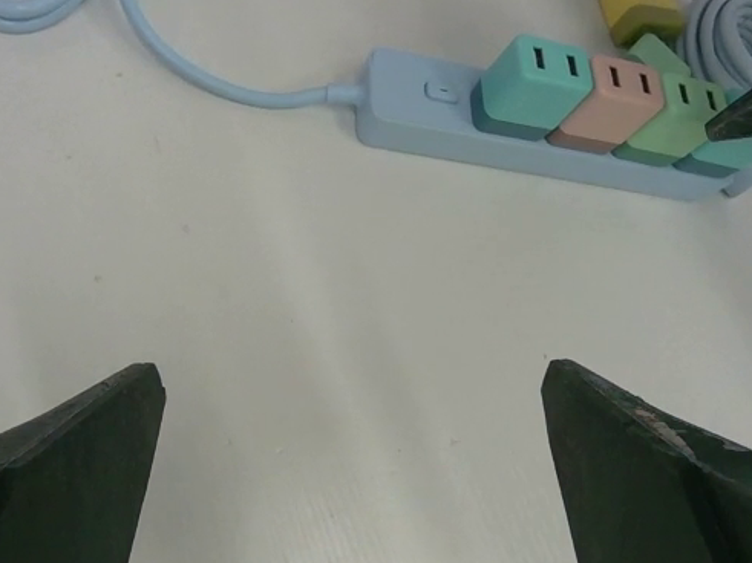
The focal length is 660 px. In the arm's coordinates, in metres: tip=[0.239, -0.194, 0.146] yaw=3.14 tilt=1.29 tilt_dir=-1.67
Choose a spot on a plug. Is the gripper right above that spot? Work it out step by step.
Plug: pixel (538, 83)
Spot straight below the gripper: (250, 462)
Offset right in the picture ≈ 0.108 m
Offset up in the picture ≈ 0.160 m
Picture right, in the arm's axes = (cos(yaw), sin(yaw)) = (cos(3.14), sin(3.14)) = (-1.000, 0.002)
Picture up, in the arm's axes = (-sin(yaw), cos(yaw)) = (-0.002, -1.000)
Move = offset right × picture right + offset up × picture up = 0.108 × (-1.000, 0.002) + 0.160 × (-0.002, -1.000) = (-0.108, -0.160) m
Target = tip + move = (0.239, -0.194) + (-0.108, -0.160) = (0.131, -0.354) m
Length of the move = √((-0.108)² + (-0.160)²) = 0.193 m
Lined up (within 0.02 m)? 0.193 ≥ 0.02, so no
